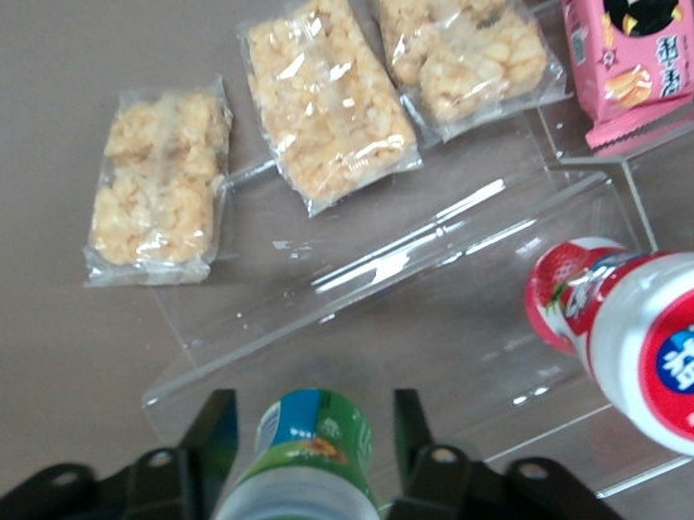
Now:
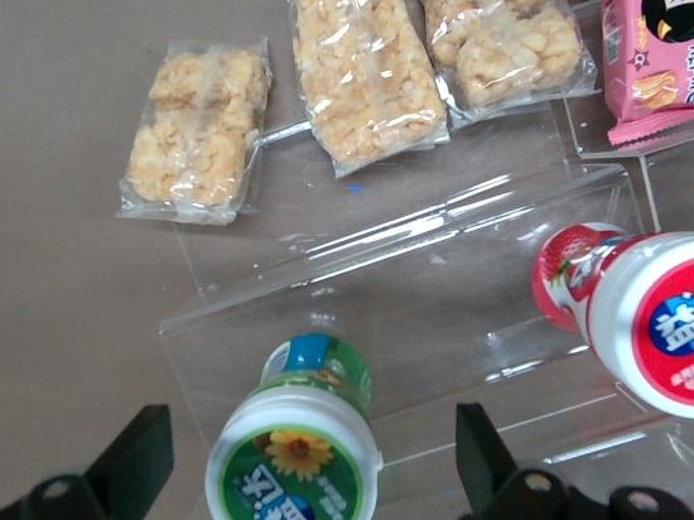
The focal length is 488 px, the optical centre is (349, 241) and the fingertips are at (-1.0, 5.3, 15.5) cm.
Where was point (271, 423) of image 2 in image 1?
[261, 519]
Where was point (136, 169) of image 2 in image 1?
[100, 234]
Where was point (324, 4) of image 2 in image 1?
[276, 36]
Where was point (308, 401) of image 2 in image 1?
[299, 487]
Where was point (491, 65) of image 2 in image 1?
[455, 81]
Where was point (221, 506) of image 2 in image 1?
out of view
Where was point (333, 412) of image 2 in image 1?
[327, 495]
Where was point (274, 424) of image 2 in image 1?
out of view
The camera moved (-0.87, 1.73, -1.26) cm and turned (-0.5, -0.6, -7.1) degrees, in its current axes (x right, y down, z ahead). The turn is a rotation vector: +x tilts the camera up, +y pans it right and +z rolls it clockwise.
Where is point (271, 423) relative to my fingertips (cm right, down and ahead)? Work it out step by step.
In image 1: (261, 519)
Lens distortion: small
Corrected for the turn = (261, 519) rotated by (0.5, 0.6, 7.1) degrees = (234, 500)
Disparity in y = 500 - 423 = 77 px
Pixels from centre = 500 - 241 = 259 px
Depth = (focal length · move down - pixels from centre · move ahead) / disparity = (488 · 1.73 - 259 · (-1.26)) / 77 = (844.24 - (-326.34)) / 77 = 1170.58 / 77 = 15.2 cm
Right of the camera = (x - centre x) · depth / focal length = (271 - 349) · 15.2 / 488 = -2.4 cm
Down from the camera = (y - centre y) · depth / focal length = (423 - 241) · 15.2 / 488 = 5.7 cm
From the fingertips = (right, down, depth) - fingertips = (-2.4, 5.7, 15.2) - (-1.0, 5.3, 15.5) = (-1.4, 0.4, -0.3) cm
Is that point where the fingertips would close? yes
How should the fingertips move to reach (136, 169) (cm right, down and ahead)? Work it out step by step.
In image 1: (100, 234)
Lens distortion: small
Corrected for the turn = (100, 234) rotated by (0.5, 0.6, 7.1) degrees = (109, 200)
Disparity in y = 200 - 169 = 31 px
Pixels from centre = 200 - 241 = -41 px
Depth = (focal length · move down - pixels from centre · move ahead) / disparity = (488 · 1.73 - (-41) · (-1.26)) / 31 = (844.24 - 51.66) / 31 = 792.58 / 31 = 25.6 cm
Right of the camera = (x - centre x) · depth / focal length = (136 - 349) · 25.6 / 488 = -11.2 cm
Down from the camera = (y - centre y) · depth / focal length = (169 - 241) · 25.6 / 488 = -3.8 cm
From the fingertips = (right, down, depth) - fingertips = (-11.2, -3.8, 25.6) - (-1.0, 5.3, 15.5) = (-10.2, -9.1, 10.1) cm
Is that point where the fingertips would close? no
